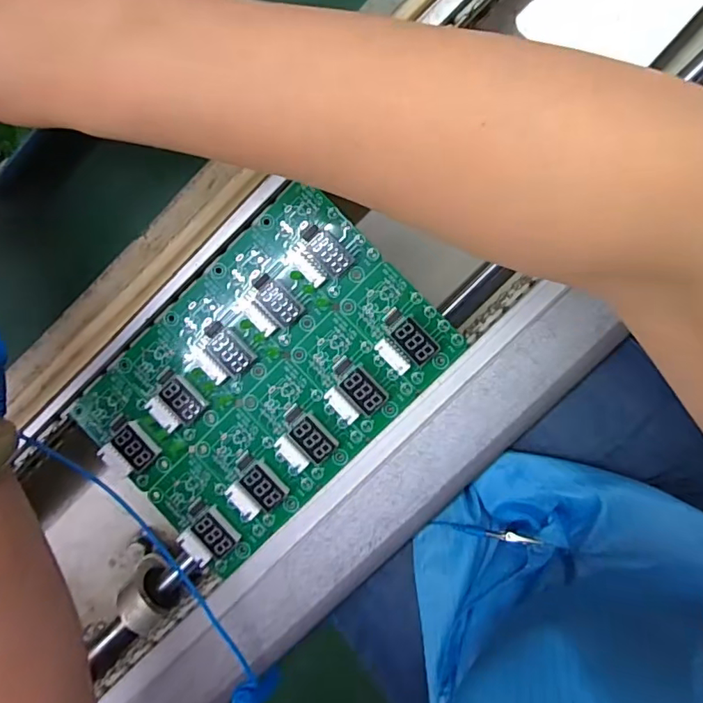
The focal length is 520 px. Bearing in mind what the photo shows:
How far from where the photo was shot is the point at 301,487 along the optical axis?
292 mm

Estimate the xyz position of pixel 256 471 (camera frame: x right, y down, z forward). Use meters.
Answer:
(-0.049, 0.061, 0.287)

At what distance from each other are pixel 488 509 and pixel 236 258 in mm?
321

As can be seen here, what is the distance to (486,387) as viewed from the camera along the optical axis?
0.259 m

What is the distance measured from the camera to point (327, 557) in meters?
0.284

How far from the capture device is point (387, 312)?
0.891ft

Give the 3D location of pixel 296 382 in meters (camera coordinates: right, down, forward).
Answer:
(-0.028, 0.015, 0.284)

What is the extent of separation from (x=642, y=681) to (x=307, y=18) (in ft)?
0.920

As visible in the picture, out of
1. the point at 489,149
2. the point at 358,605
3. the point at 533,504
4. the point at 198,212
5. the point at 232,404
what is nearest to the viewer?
the point at 489,149

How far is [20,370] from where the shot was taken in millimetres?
290

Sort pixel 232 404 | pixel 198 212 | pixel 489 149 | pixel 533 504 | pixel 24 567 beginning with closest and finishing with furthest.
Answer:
pixel 489 149 < pixel 24 567 < pixel 198 212 < pixel 232 404 < pixel 533 504

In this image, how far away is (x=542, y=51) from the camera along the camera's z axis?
13.6 centimetres

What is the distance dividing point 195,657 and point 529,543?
23.7 centimetres

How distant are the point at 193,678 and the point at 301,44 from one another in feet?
1.029

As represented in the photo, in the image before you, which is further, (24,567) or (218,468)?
(218,468)

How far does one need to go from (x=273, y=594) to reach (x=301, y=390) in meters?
0.106

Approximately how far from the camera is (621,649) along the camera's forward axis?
0.249 meters

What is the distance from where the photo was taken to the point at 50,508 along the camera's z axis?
0.437 meters

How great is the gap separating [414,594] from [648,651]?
234mm

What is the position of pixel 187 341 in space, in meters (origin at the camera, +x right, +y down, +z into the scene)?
(-0.087, -0.007, 0.288)

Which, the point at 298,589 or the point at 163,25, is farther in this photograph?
the point at 298,589

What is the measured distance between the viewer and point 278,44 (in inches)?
5.78

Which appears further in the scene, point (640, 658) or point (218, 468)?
point (218, 468)
